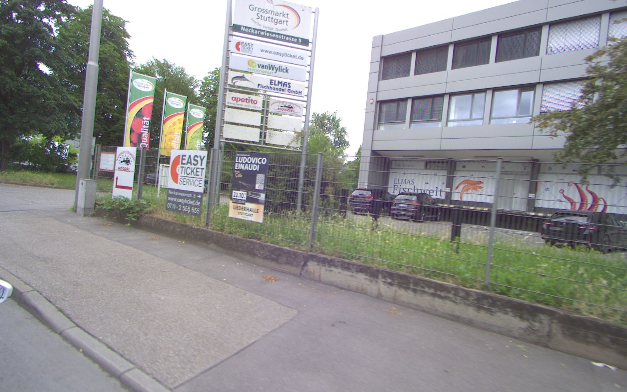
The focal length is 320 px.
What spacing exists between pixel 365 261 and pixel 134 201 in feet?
18.6

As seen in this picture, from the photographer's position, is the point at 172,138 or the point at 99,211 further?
the point at 172,138

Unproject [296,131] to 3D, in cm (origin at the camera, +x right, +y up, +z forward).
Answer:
(-43, 170, 773)

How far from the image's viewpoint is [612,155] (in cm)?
429

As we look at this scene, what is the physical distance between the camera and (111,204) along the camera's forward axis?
740 cm

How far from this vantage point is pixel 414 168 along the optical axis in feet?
80.8

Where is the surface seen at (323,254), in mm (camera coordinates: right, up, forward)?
(141, -761, 5068)

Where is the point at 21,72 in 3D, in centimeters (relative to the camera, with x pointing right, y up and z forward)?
(-1740, 756, 1910)

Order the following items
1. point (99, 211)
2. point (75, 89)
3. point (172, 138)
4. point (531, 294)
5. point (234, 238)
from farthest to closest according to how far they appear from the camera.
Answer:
point (75, 89), point (172, 138), point (99, 211), point (234, 238), point (531, 294)

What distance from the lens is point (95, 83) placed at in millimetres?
8765

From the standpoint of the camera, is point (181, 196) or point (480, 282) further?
point (181, 196)

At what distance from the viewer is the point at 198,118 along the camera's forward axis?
97.2ft

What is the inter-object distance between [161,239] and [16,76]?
801 inches

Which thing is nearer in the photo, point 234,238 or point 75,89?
point 234,238

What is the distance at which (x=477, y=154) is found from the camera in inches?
803

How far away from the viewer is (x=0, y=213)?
790 cm

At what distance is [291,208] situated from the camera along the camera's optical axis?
8218 mm

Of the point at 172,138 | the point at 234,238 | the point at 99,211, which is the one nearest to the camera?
the point at 234,238

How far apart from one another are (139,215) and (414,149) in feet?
59.9

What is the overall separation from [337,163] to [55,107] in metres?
19.1

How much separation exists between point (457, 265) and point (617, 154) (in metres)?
3.05

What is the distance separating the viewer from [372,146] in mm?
23545

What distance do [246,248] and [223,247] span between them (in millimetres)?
566
